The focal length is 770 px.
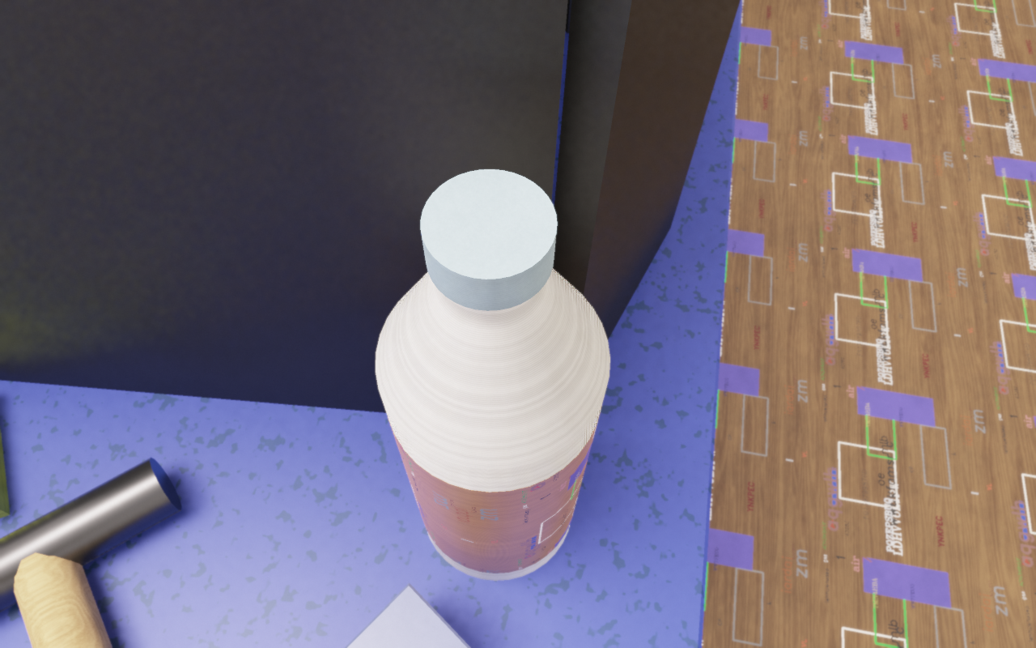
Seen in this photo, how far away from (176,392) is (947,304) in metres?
1.283

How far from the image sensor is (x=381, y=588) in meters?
0.333

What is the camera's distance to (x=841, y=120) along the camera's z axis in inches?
59.22

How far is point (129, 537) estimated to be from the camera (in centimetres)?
33.1

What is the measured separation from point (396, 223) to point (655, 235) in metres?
0.175

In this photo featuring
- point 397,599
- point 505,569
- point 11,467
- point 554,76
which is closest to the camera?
point 554,76

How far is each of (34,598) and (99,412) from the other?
0.094 m

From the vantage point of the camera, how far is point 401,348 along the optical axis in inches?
8.09

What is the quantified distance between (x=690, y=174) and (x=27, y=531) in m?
0.372

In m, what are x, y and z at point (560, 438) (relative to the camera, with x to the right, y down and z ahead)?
(0.012, 0.031, 0.209)

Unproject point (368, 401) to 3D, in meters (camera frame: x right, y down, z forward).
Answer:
(-0.070, 0.036, 0.363)

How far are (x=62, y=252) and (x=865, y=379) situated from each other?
119.7cm

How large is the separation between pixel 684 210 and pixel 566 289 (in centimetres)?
25.2

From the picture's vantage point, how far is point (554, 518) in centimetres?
27.8

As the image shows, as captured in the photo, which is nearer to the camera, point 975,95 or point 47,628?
point 47,628

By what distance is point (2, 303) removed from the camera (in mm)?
308

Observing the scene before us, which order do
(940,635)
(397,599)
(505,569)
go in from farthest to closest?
1. (940,635)
2. (505,569)
3. (397,599)

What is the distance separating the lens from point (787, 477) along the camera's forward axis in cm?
114.5

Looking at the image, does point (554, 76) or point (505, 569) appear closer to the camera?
point (554, 76)

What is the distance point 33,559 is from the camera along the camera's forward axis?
312 millimetres

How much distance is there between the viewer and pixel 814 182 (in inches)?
56.13

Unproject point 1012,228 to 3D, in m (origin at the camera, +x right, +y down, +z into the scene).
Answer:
(0.883, -0.171, 1.380)

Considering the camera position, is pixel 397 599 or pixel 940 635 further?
pixel 940 635
